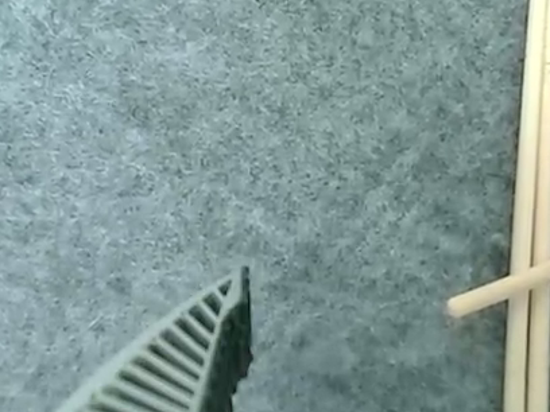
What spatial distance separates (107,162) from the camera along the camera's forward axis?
17.2cm

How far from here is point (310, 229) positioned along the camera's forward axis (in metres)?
0.173

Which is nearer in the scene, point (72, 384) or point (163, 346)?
point (163, 346)

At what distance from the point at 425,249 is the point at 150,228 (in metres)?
0.078

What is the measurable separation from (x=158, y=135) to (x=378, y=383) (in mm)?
93

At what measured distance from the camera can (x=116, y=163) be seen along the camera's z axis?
17.2 cm

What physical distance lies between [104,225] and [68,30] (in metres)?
0.058

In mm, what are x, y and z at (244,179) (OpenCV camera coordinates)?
(-9, -8, 174)

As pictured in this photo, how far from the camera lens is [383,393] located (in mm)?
167

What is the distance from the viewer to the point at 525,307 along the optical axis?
171mm

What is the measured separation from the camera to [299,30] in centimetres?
18.3

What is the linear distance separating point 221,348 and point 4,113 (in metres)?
0.105

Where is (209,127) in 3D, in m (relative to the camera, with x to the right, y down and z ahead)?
(-0.019, -0.023, 0.176)

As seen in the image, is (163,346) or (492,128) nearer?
(163,346)

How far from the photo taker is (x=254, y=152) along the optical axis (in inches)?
6.90

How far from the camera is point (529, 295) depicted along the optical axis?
173 millimetres

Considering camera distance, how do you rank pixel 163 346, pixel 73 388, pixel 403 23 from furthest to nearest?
pixel 403 23, pixel 73 388, pixel 163 346

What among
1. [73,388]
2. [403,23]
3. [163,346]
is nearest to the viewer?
[163,346]

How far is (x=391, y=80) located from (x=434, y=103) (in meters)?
0.015

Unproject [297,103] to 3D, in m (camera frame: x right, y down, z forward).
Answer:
(0.007, -0.031, 0.179)

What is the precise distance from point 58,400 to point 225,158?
78mm

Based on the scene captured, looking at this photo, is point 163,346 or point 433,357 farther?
point 433,357

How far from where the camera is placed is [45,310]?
0.541ft
